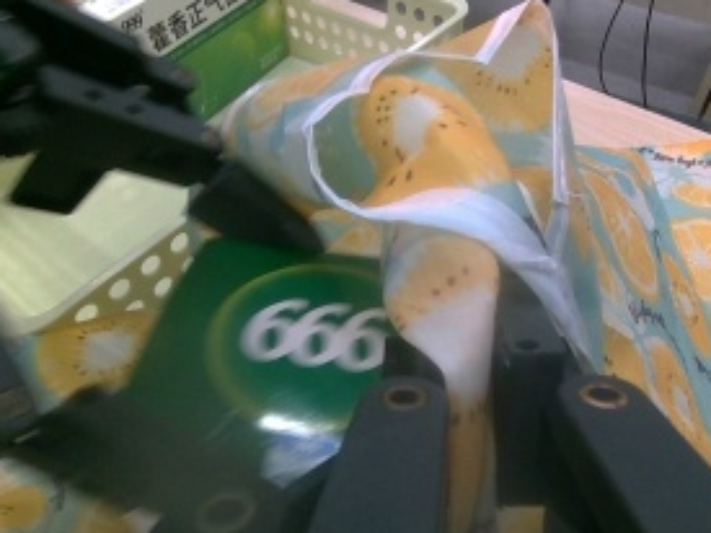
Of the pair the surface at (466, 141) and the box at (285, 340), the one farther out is the box at (285, 340).
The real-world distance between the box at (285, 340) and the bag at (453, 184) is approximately seventy millimetres.
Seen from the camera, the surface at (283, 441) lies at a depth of one hundred fourteen millimetres.
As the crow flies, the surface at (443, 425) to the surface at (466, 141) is fifty-nine millimetres.
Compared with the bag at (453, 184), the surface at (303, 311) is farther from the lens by fifty-seven millimetres.
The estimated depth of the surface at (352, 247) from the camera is one hundred seventy millimetres.
